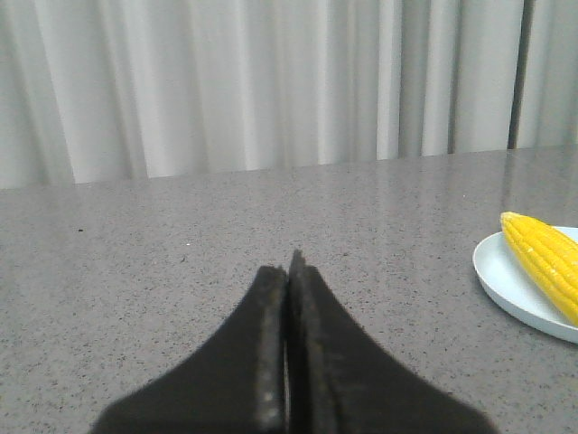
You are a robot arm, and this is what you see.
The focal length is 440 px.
[request] How far does the camera sit from the spot at 176,391? I need it in centimetres.
[reply] 6.3 centimetres.
[request] Give an estimate of the distance between the spot at 61,18 and the spot at 285,334. I need it in centimetres.
[reply] 75.5 centimetres.
[request] Compute the depth of the spot at 439,272 in camera coordinates. I need it in centimetres.
[reply] 44.3 centimetres.
[request] Taking 60 centimetres as the threshold, is the spot at 283,41 beyond it from the camera?
[reply] Yes.
